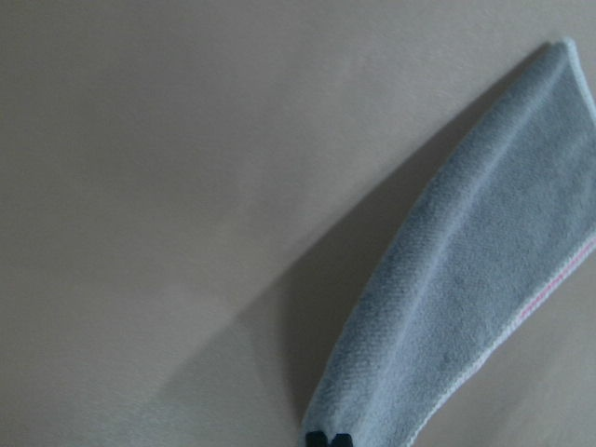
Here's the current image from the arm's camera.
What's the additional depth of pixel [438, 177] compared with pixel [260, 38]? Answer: About 4.5 centimeters
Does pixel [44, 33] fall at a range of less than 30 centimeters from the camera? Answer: Yep
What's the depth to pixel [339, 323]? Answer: About 21.8 centimeters
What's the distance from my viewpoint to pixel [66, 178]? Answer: About 16.9 centimeters
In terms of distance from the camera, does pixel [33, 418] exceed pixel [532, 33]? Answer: Nope
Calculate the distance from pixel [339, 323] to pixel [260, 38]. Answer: About 13.8 centimeters
